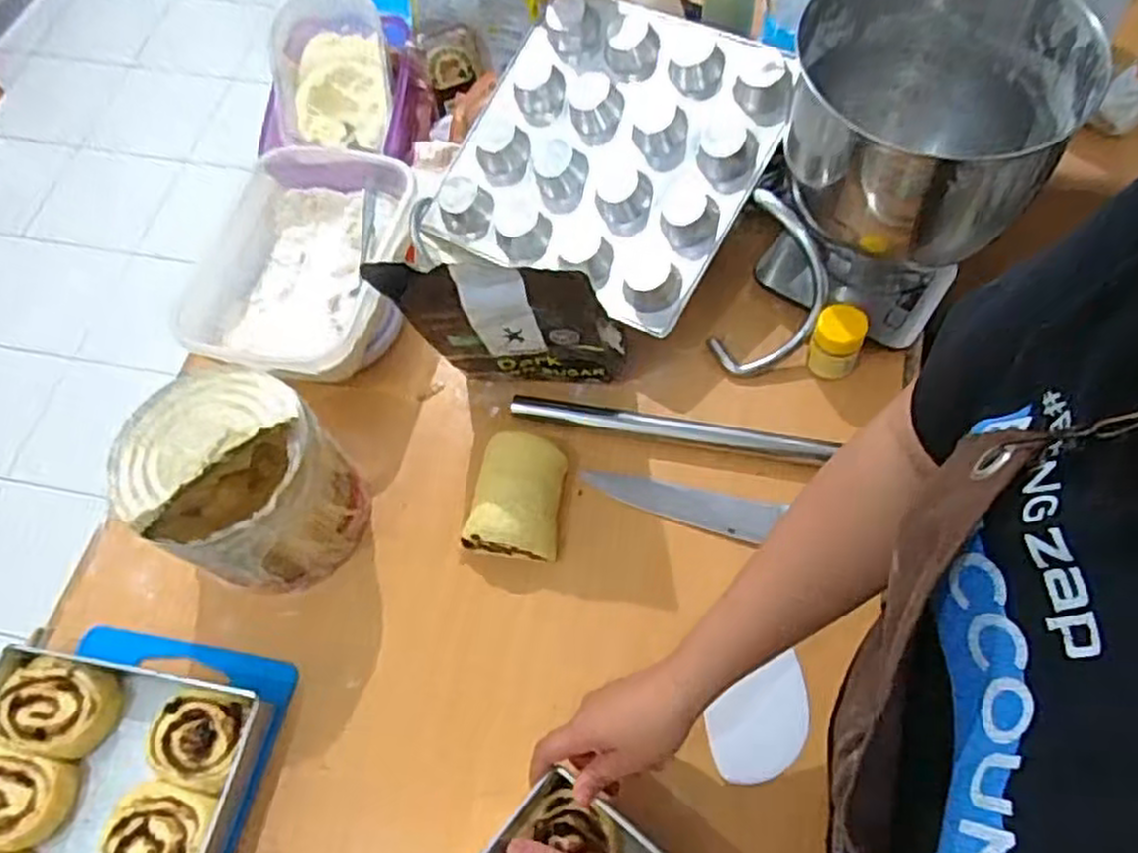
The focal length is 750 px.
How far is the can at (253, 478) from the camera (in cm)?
63.4
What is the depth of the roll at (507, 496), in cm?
67.2
